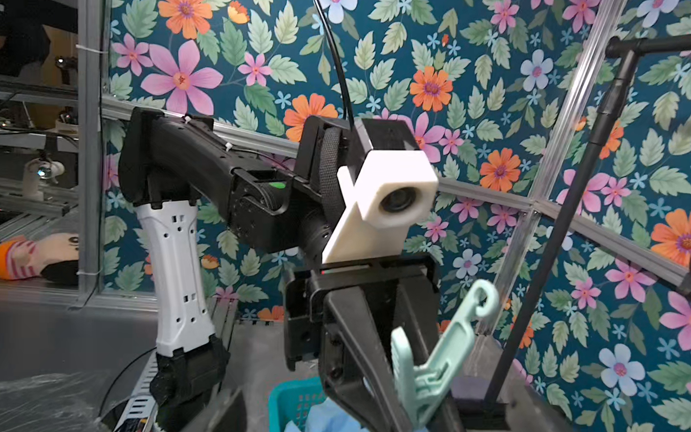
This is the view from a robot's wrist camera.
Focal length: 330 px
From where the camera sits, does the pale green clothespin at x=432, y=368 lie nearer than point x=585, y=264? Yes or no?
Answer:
Yes
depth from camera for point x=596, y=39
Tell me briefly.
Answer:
Close to 737 millimetres.
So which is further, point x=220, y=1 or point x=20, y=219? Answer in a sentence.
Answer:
That's point x=20, y=219.
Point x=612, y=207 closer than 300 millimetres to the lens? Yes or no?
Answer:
No
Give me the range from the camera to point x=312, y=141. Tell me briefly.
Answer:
252 millimetres, roughly.
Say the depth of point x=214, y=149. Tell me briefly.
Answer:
Maybe 346 millimetres.
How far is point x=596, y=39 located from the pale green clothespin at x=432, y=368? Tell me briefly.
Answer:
Straight line: 926 millimetres.
